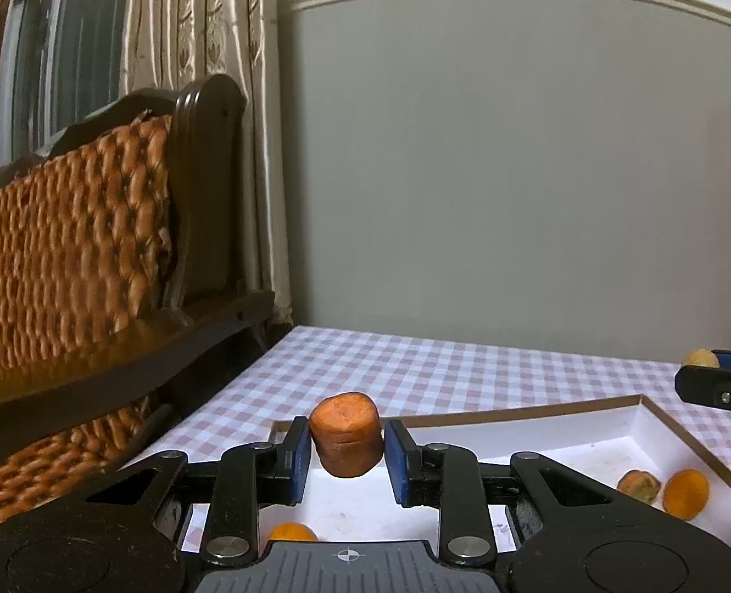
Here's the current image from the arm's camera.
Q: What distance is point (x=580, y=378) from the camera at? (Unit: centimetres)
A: 44.4 centimetres.
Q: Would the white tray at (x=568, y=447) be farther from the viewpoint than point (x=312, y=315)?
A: Nope.
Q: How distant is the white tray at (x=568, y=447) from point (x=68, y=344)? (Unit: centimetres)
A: 69.0 centimetres.
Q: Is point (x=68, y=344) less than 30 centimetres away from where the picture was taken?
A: Nope.
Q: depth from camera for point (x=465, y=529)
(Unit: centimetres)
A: 6.3 centimetres.
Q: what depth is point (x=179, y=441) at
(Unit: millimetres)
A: 330 millimetres.
